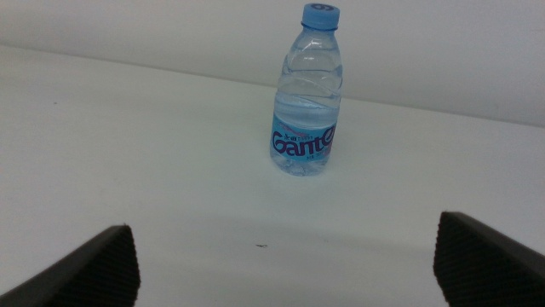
Input: What's the lateral misalignment of the bottle at pixel (307, 98) relative to the jaws?
Output: Right: 2.5 cm.
Input: Please state the horizontal and vertical adjustment that aligns the gripper's axis with the blue cap at pixel (320, 14).
Output: Right: 3.1 cm, up: 7.1 cm.
Input: Estimate depth: the blue cap at pixel (320, 14).
Output: Approximately 30.3 cm.
